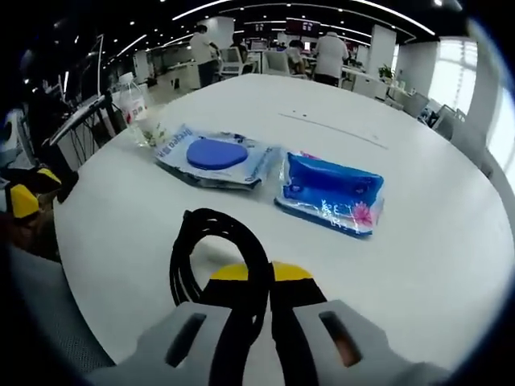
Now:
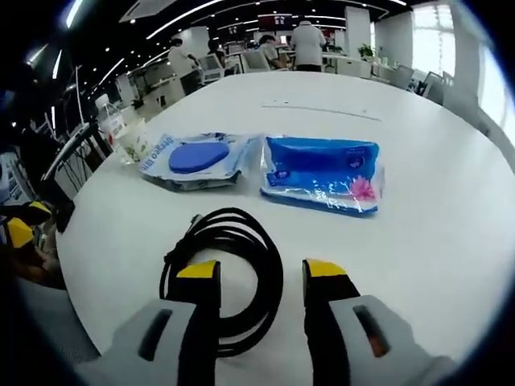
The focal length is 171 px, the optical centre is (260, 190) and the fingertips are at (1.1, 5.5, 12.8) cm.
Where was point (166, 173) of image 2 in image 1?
[184, 165]
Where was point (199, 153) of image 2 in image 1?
[219, 152]
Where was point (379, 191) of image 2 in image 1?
[376, 218]
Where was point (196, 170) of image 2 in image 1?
[215, 168]
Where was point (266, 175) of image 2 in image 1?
[283, 187]
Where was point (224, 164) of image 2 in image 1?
[243, 168]
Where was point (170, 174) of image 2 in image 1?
[189, 168]
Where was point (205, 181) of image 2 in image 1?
[225, 182]
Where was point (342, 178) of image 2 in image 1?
[347, 201]
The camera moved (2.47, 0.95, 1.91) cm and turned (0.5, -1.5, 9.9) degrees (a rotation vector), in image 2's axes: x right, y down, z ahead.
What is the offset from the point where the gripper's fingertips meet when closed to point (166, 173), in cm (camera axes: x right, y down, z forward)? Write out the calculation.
Match in image 1: (184, 165)
Lens distortion: too large to triangulate
Depth ≈ 23.3 cm
Right of the camera ≈ -14.5 cm
Down from the camera ≈ -2.7 cm
From the fingertips = (right, down, depth) - fingertips = (-14.5, -2.7, 23.3) - (1.1, 5.5, 12.8) = (-15.6, -8.2, 10.5) cm
Between the fingers? no
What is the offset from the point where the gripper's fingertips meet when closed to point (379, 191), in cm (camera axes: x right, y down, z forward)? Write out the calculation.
Match in image 1: (376, 218)
Lens distortion: too large to triangulate
Depth ≈ 15.5 cm
Right of the camera ≈ 13.1 cm
Down from the camera ≈ 0.1 cm
From the fingertips = (right, down, depth) - fingertips = (13.1, 0.1, 15.5) - (1.1, 5.5, 12.8) = (12.0, -5.4, 2.7) cm
Between the fingers? no
